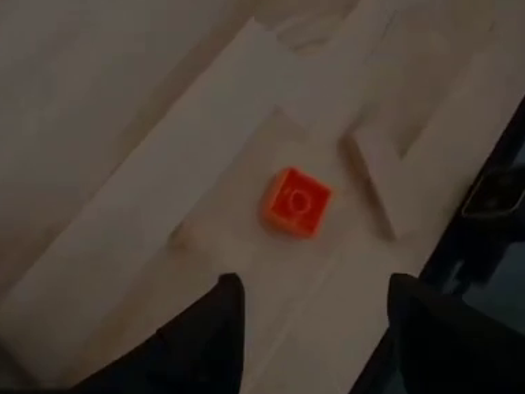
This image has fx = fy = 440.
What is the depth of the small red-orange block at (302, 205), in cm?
26.4
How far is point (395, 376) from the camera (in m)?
0.295
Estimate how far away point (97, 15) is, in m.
0.251
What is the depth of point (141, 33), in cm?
25.8
